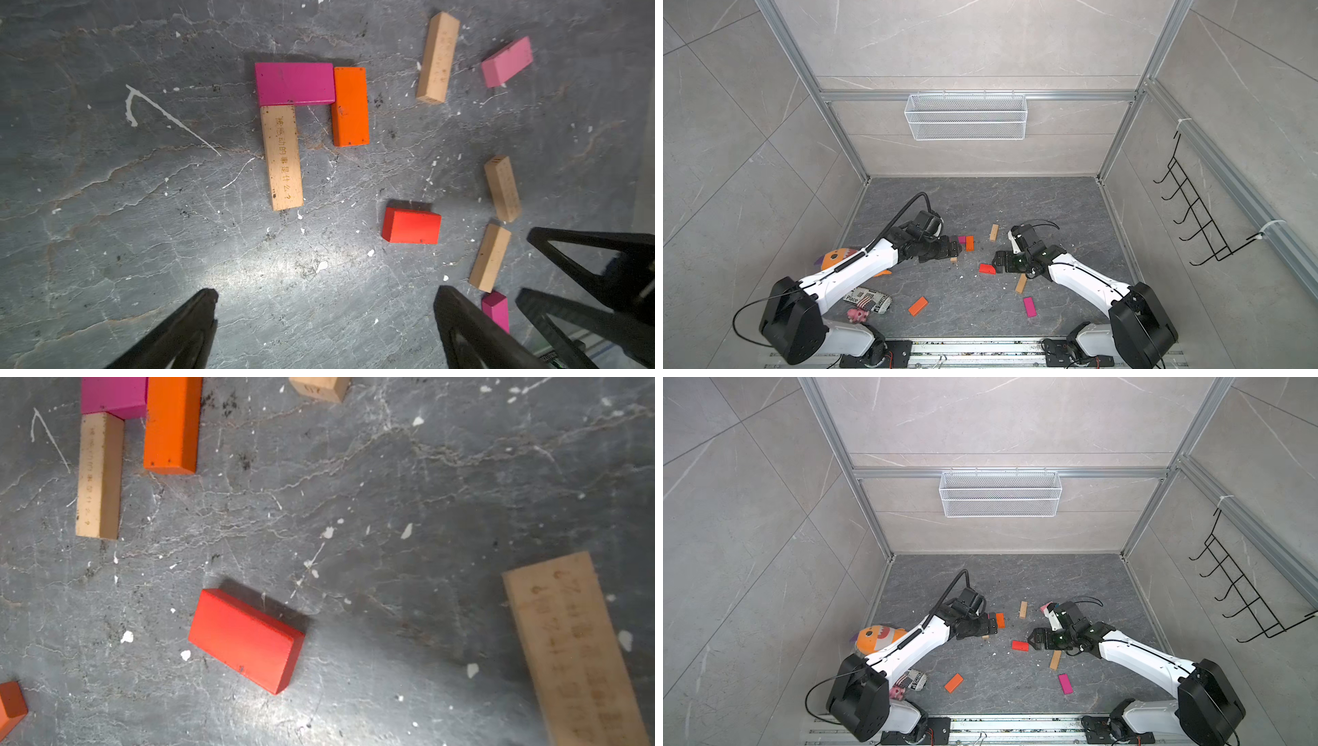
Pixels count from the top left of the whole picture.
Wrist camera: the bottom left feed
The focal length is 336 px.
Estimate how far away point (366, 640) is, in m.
0.16
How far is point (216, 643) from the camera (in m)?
0.18
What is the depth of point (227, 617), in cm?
17.7
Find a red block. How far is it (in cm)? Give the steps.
Position in the image: (244, 640)
Edges: (229, 667), (259, 611)
Apparent size = sqrt((259 - 229)^2 + (667 - 611)^2) = 64 px
Actual size ≈ 3.2 cm
Distance = focal length * actual size / apparent size = 336 * 3.2 / 64 = 16.8 cm
